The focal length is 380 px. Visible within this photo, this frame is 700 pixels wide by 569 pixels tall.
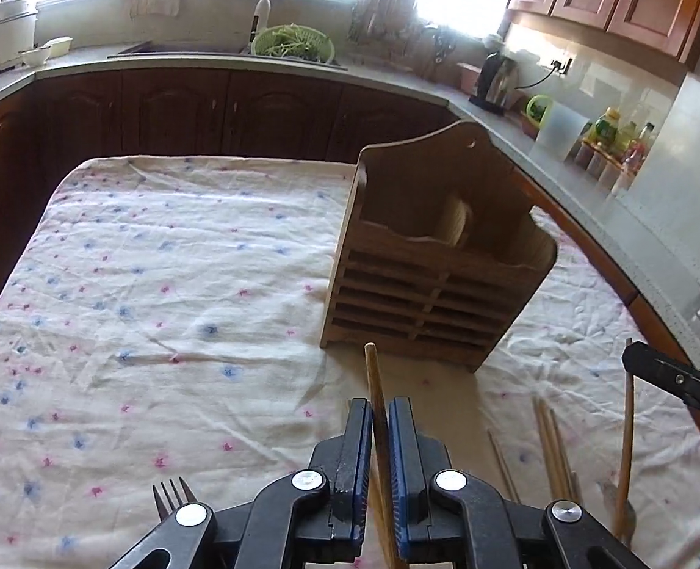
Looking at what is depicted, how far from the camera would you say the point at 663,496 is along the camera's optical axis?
22.9 centimetres

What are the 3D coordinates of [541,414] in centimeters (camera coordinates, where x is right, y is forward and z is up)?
(16.9, 28.9, -11.3)

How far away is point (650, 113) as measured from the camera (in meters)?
0.849

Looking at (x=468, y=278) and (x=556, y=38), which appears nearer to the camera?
(x=468, y=278)

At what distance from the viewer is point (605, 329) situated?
412mm

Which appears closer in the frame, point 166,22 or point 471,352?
point 471,352

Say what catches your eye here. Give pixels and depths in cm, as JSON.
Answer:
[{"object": "floral tablecloth", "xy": [150, 291], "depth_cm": 29.1}, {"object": "fork", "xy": [173, 497], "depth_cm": 16.9}]

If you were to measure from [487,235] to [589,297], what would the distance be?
299 millimetres

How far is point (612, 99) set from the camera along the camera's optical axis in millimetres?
1006

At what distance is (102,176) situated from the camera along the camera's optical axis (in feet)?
1.299

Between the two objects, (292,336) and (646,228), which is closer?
(292,336)

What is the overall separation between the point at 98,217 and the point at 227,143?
2.845ft

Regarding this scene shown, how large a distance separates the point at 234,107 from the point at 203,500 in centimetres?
112.3

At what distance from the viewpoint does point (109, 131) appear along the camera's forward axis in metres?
0.968

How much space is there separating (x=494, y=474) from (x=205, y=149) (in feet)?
3.934

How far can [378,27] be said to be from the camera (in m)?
1.233

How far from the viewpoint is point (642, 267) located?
0.503 m

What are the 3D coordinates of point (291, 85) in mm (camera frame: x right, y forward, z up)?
(-185, 1026, 608)
